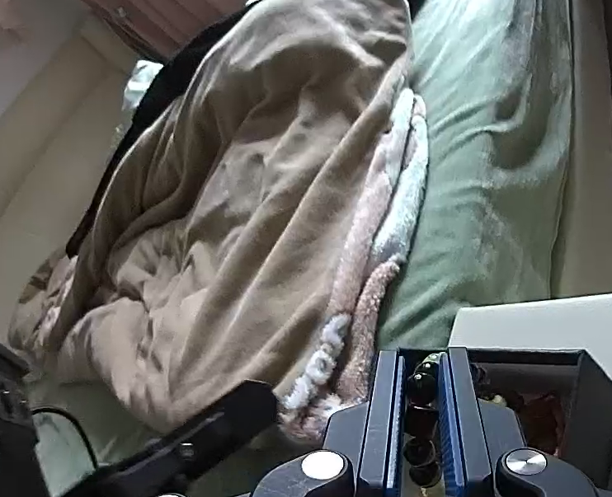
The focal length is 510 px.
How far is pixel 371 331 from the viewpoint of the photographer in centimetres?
36.3

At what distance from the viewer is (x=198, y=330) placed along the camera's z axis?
0.44m

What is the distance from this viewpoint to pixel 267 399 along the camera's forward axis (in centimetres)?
17.9

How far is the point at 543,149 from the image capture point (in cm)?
50.7

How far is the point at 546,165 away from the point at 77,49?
2406 millimetres

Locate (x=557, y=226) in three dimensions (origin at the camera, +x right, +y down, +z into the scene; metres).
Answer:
(0.266, -0.023, 0.495)

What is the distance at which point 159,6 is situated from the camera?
2.00 m

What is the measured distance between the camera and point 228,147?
1.991 ft

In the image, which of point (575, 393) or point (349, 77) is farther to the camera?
point (349, 77)

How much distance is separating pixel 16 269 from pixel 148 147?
1.46m

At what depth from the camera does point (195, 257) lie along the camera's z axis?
56.2cm

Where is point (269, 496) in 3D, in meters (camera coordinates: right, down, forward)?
(-0.007, 0.038, 0.072)

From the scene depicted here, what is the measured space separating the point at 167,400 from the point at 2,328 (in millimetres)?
1729

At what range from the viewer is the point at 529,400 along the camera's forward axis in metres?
0.21

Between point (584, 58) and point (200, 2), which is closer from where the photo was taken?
point (584, 58)

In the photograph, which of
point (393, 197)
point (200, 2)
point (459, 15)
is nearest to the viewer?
point (393, 197)

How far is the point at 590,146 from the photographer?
1.980ft

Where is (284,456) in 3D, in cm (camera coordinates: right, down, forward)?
(-2.2, 15.8, 36.8)

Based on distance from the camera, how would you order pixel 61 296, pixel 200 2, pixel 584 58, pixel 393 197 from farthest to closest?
1. pixel 200 2
2. pixel 61 296
3. pixel 584 58
4. pixel 393 197

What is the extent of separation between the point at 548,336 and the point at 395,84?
362 mm

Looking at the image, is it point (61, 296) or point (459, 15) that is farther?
point (61, 296)

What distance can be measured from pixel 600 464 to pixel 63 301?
1089 mm

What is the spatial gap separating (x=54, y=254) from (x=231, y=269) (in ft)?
4.52
